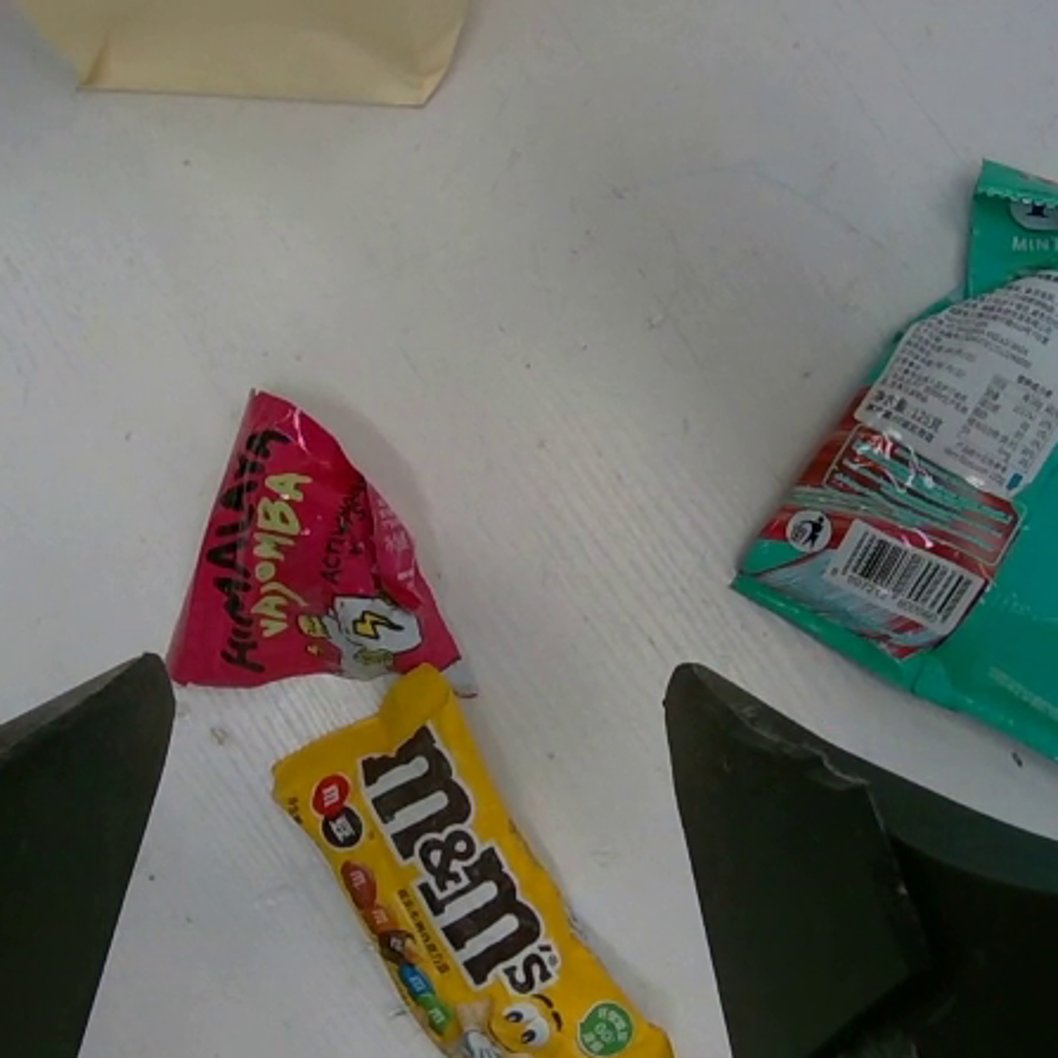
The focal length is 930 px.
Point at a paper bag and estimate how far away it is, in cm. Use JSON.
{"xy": [256, 48], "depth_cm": 27.4}
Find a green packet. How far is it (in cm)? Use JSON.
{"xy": [992, 533], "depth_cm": 24.4}
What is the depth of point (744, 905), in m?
0.113
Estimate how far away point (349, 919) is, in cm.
28.1
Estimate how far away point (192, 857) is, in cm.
28.5
